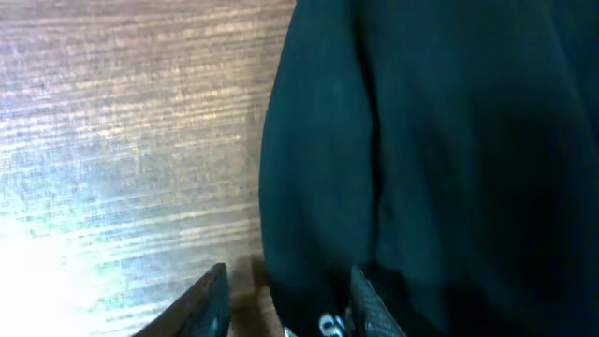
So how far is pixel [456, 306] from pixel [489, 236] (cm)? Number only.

2.7

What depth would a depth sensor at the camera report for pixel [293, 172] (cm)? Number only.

10.3

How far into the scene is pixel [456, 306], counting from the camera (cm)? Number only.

9.9

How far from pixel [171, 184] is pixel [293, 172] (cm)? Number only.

4.4

